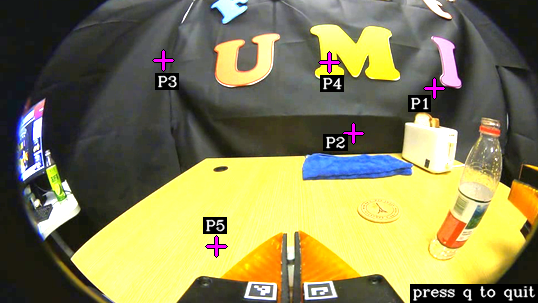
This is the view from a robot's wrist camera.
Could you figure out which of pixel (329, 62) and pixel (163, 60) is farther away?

pixel (163, 60)

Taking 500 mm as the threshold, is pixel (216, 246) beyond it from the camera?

No.

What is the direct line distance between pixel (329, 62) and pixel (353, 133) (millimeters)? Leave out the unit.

316

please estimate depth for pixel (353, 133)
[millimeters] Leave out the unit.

582

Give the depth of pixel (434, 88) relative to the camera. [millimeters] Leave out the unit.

414

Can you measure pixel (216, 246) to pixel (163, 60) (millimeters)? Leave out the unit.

918

